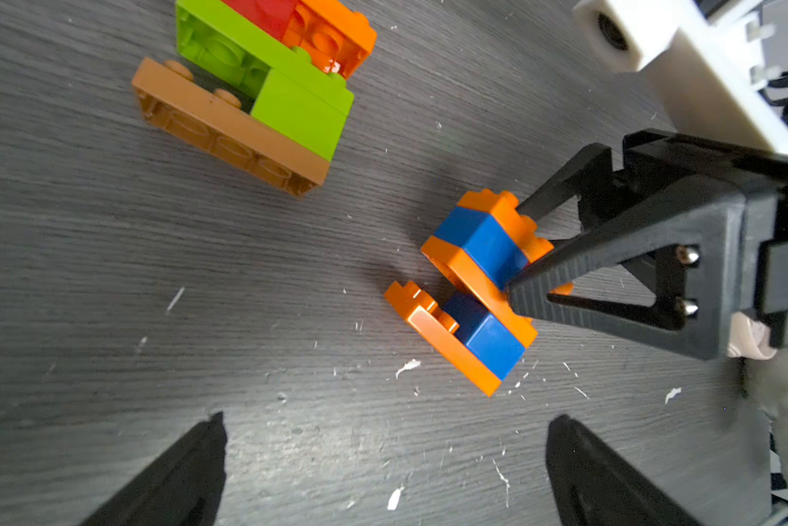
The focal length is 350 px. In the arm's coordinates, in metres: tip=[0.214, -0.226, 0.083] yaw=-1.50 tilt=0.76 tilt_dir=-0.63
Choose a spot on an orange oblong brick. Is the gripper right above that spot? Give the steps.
Orange oblong brick: pixel (411, 302)
Going straight down, the gripper lands at: (296, 380)
Gap right in the image ~ 0.041 m
Gap up in the image ~ 0.032 m
Image right, in the arm's axes = (cos(yaw), sin(yaw)) = (cos(-1.50), sin(-1.50)) = (0.071, -0.997)
Image up, in the arm's axes = (-sin(yaw), cos(yaw)) = (0.997, 0.071)
Move = gap right * image right + gap up * image up = 0.041 * (0.071, -0.997) + 0.032 * (0.997, 0.071) = (0.035, -0.039) m
Goal = tip + move = (0.214, -0.226) + (0.035, -0.039) = (0.249, -0.265) m
Length of the move = sqrt(0.035**2 + (-0.039)**2) = 0.052 m
Lined up (within 0.02 m)? 0.052 >= 0.02, so no
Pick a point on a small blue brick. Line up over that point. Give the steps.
Small blue brick: pixel (484, 335)
Going straight down, the gripper lands at: (296, 380)
Gap right in the image ~ 0.074 m
Gap up in the image ~ 0.017 m
Image right, in the arm's axes = (cos(yaw), sin(yaw)) = (cos(-1.50), sin(-1.50)) = (0.071, -0.997)
Image up, in the arm's axes = (-sin(yaw), cos(yaw)) = (0.997, 0.071)
Move = gap right * image right + gap up * image up = 0.074 * (0.071, -0.997) + 0.017 * (0.997, 0.071) = (0.022, -0.073) m
Goal = tip + move = (0.214, -0.226) + (0.022, -0.073) = (0.236, -0.299) m
Length of the move = sqrt(0.022**2 + (-0.073)**2) = 0.076 m
Already lined up (within 0.02 m)? 0.076 >= 0.02, so no
